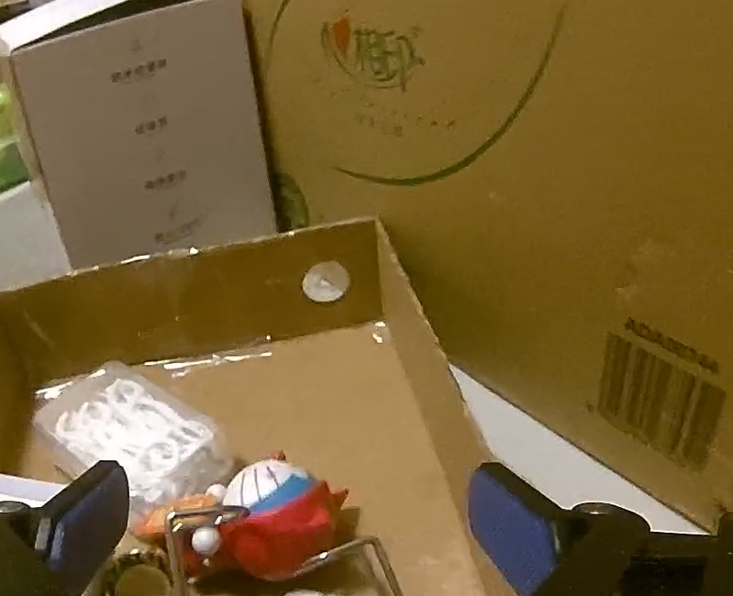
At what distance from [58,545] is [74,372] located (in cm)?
28.6

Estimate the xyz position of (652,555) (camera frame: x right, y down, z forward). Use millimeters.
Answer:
(39, 34, 83)

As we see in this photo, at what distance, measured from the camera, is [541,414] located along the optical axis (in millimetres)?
301

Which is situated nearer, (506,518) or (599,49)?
(506,518)

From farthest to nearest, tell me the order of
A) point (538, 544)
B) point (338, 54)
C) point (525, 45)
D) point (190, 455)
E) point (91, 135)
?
point (91, 135)
point (338, 54)
point (190, 455)
point (525, 45)
point (538, 544)

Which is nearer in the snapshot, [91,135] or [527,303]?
[527,303]

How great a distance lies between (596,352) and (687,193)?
0.271 ft

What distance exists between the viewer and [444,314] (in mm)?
330

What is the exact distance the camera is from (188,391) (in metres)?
0.338

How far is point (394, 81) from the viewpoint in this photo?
0.935 ft

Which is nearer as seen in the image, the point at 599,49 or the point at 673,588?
the point at 673,588

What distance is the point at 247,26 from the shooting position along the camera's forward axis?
14.36 inches

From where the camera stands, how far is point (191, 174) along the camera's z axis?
0.378 m

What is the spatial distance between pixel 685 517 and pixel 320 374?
0.615 ft

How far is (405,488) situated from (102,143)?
0.234 m

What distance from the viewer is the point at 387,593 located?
9.35 inches

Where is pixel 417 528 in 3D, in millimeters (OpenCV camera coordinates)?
(21, 91, 261)

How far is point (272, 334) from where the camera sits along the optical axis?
14.33 inches

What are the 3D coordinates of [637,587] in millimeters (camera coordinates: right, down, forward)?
(38, 39, 83)

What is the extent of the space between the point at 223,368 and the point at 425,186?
0.141 metres

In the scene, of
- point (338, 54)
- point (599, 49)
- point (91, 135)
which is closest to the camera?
point (599, 49)

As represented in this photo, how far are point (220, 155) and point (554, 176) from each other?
21.3 cm

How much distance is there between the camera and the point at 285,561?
224mm
